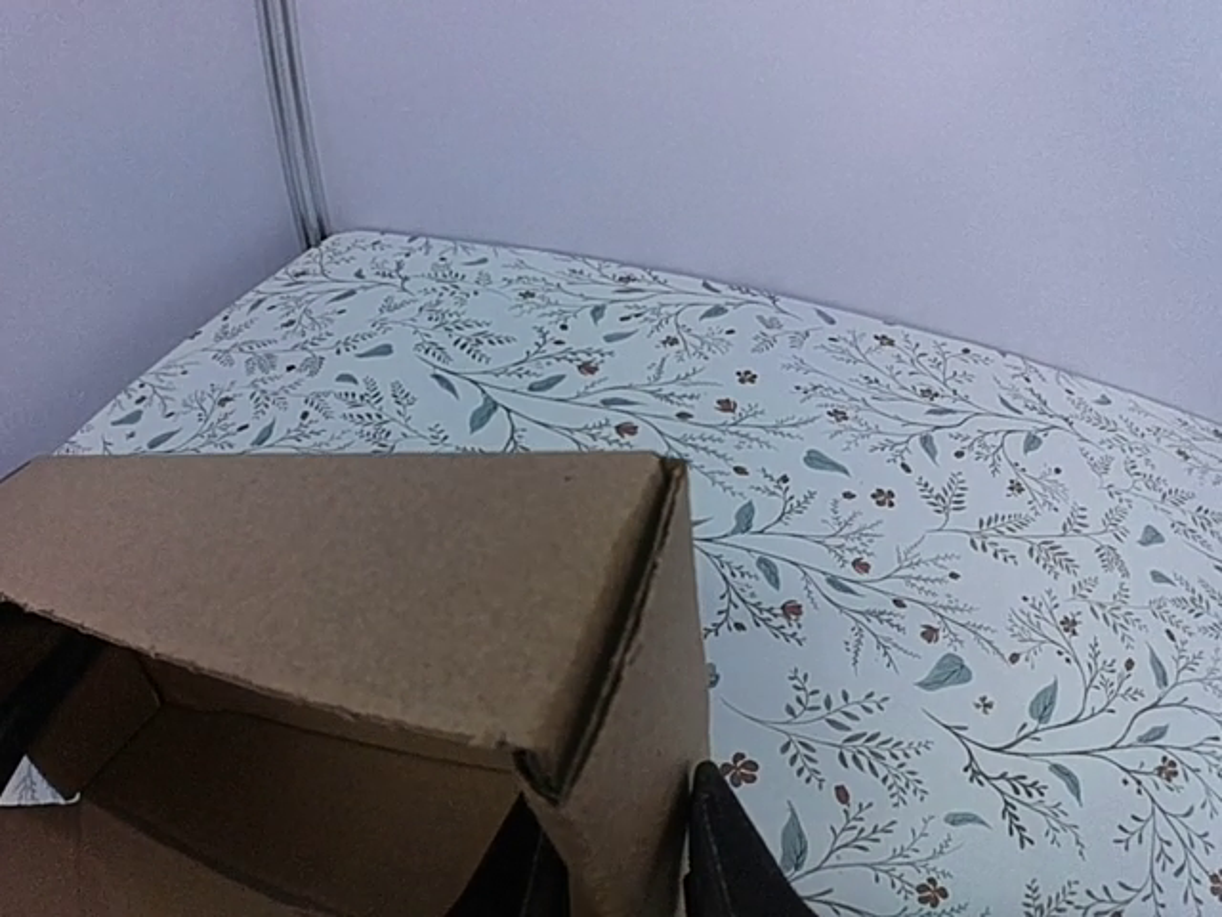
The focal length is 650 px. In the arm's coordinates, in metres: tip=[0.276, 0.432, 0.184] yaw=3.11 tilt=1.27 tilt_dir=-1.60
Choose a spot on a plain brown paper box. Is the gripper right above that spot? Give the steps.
Plain brown paper box: pixel (367, 648)
Going straight down, the gripper lands at: (621, 790)
Error right in the picture ≈ -0.023 m
Error up in the picture ≈ -0.003 m
Picture right, in the arm's axes = (cos(yaw), sin(yaw)) = (cos(3.11), sin(3.11)) = (-1.000, 0.032)
Picture up, in the arm's axes = (-sin(yaw), cos(yaw)) = (-0.032, -1.000)
Move = error right · picture right + error up · picture up = -0.023 · (-1.000, 0.032) + (-0.003) · (-0.032, -1.000) = (0.023, 0.002) m
New position = tip + move = (0.276, 0.432) + (0.023, 0.002) = (0.299, 0.434) m
Distance to move = √(0.023² + 0.002²) = 0.023 m
Lined up (within 0.02 m)? 0.023 ≥ 0.02, so no
